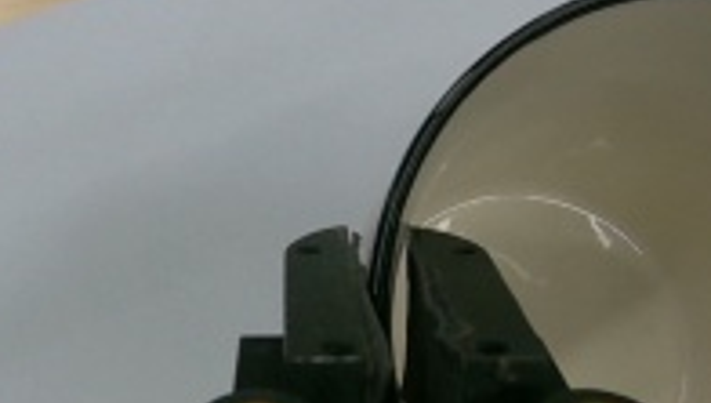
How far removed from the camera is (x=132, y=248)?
0.710 ft

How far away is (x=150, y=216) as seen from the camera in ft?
0.73

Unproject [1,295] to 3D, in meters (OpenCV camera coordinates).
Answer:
(-0.095, 0.025, 0.204)

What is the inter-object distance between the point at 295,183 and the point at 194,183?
0.03 meters

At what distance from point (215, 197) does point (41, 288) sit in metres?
0.05

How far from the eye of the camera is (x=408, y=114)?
25.2 centimetres

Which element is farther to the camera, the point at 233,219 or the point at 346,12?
the point at 346,12

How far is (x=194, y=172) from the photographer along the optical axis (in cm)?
23.1

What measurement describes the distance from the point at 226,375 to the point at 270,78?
0.10 meters

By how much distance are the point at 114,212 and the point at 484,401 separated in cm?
17.1

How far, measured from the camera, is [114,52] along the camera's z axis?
0.25m

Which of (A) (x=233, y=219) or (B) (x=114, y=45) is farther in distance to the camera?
(B) (x=114, y=45)

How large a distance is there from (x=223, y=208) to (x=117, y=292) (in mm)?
38

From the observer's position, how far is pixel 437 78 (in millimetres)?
261

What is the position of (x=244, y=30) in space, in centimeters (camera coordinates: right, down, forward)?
(-3.7, -5.6, 26.2)

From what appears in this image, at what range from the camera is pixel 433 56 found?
10.45 inches

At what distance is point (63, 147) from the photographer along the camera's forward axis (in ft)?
0.76

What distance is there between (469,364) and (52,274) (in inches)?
6.52

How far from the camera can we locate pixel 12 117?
0.768 ft

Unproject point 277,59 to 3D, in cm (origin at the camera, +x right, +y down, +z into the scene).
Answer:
(-2.6, -4.6, 25.7)

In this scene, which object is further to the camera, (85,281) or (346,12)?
(346,12)
